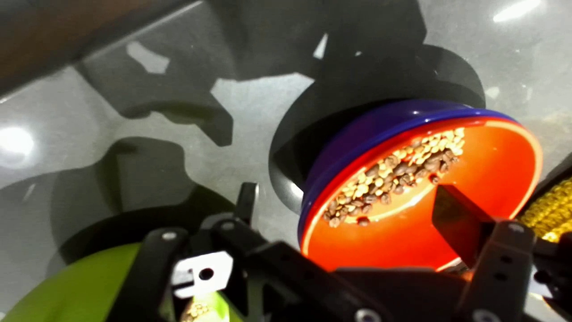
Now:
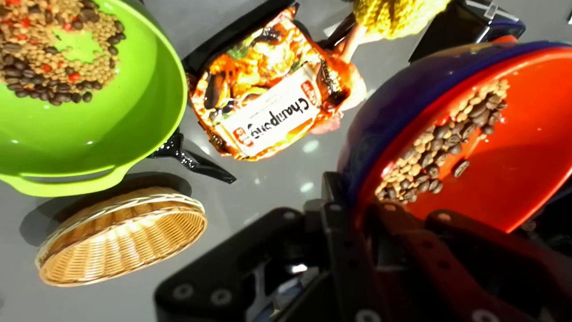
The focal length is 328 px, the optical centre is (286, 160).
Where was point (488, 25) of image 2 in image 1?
out of view
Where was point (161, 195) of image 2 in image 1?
out of view
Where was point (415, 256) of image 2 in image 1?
on the gripper
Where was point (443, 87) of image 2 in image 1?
moved
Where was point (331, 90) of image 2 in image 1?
out of view
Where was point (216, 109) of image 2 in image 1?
out of view
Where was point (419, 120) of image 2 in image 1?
moved
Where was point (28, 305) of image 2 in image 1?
out of view
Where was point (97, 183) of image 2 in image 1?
out of view
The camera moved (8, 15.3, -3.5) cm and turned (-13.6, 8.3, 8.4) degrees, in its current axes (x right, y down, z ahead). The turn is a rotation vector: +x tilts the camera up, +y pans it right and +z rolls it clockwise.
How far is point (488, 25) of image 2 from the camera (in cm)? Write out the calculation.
Match in image 1: out of view, so can't triangulate
Depth by eye ~ 41.5 cm
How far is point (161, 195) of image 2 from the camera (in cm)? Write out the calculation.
Match in image 1: out of view, so can't triangulate
Depth by eye ~ 44.8 cm
